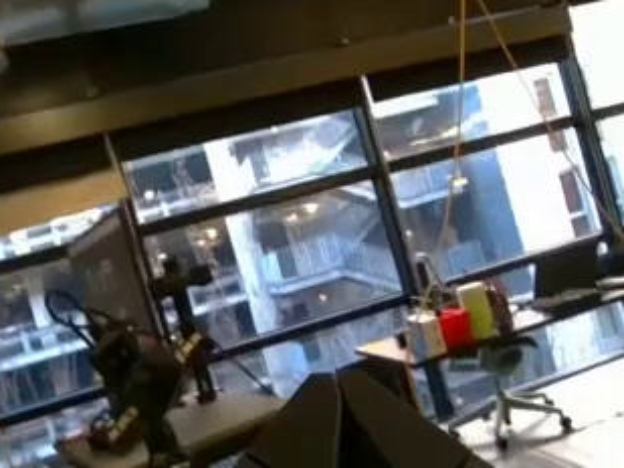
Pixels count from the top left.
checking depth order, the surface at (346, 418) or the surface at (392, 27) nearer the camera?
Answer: the surface at (346, 418)
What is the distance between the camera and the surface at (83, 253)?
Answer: about 5.4ft
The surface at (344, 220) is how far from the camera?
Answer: about 14.2ft
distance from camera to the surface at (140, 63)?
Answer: about 12.8ft
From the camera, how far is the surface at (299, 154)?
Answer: about 14.0ft
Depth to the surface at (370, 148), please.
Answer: about 14.4ft
